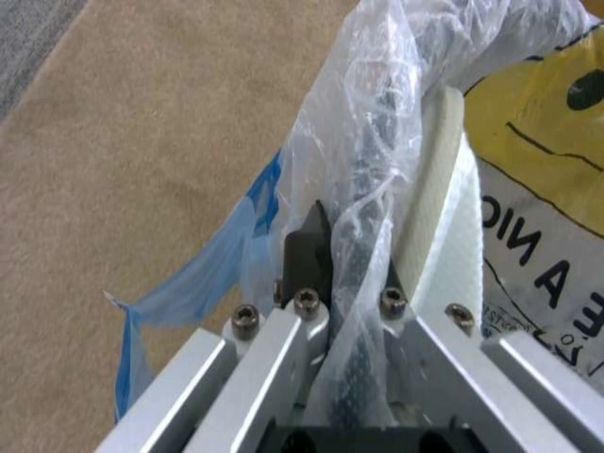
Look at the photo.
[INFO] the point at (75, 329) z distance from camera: 34.2cm
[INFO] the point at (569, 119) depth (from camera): 15.9cm
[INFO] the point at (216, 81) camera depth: 51.0cm
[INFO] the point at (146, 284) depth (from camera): 37.8cm
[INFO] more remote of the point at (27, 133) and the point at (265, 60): the point at (265, 60)
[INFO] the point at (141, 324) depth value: 36.1cm
